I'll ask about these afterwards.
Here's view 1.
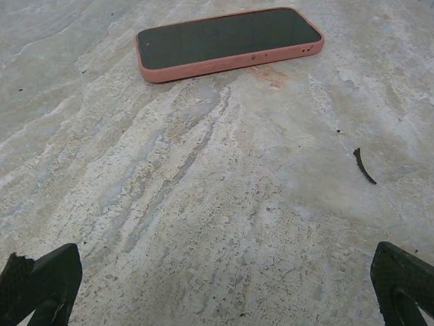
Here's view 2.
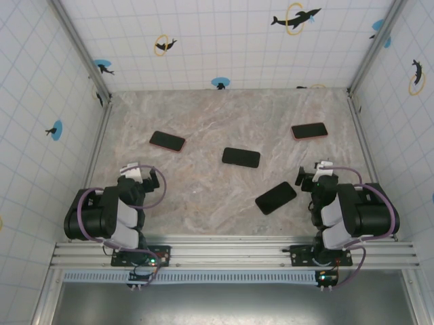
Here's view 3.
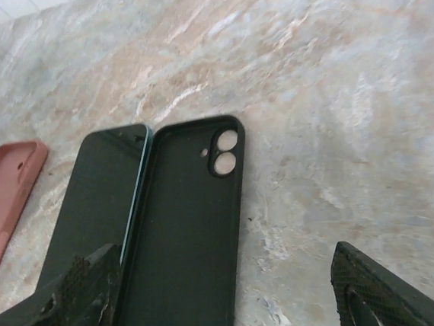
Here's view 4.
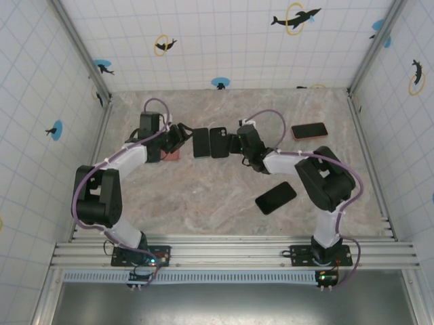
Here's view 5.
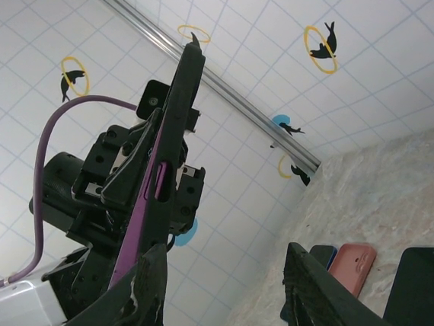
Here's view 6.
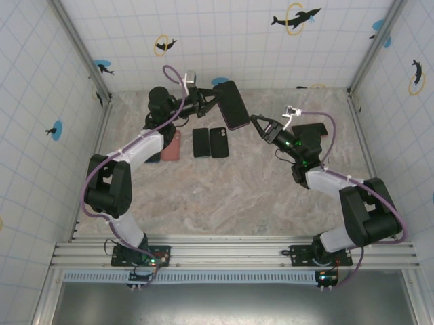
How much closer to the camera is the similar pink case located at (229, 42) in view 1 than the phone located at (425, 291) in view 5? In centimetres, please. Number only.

9.3

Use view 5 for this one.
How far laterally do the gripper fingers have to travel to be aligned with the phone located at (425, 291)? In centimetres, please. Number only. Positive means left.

-22.4

